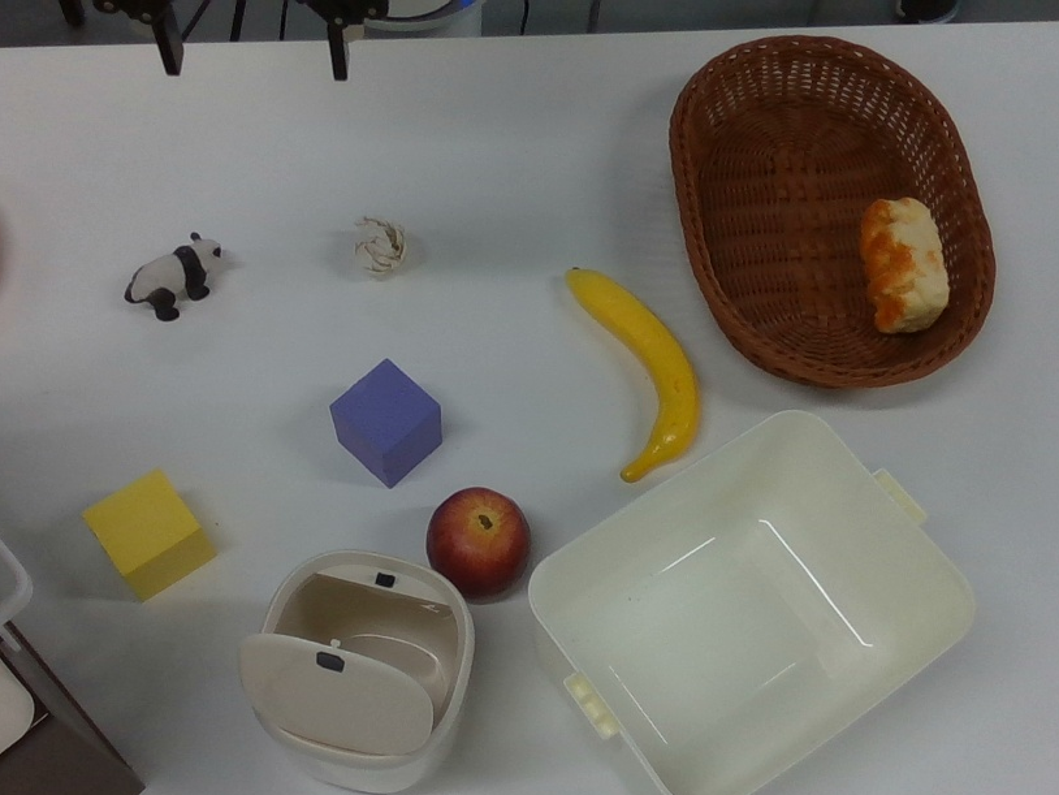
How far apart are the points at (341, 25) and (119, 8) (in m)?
0.115
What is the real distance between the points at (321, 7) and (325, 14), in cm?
0.5
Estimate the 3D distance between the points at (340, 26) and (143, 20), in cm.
10.3
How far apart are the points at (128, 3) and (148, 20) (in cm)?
1.3
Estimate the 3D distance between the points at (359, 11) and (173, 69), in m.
0.115
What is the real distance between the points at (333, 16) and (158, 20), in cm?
9.3
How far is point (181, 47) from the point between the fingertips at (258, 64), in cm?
4.3
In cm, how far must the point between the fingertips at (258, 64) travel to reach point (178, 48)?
4.3
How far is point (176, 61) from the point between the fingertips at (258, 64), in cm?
4.4
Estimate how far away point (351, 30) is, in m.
0.625
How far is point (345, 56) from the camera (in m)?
0.633
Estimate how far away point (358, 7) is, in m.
0.595
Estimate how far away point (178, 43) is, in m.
0.640
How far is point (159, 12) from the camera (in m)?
0.602
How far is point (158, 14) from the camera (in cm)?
60.3
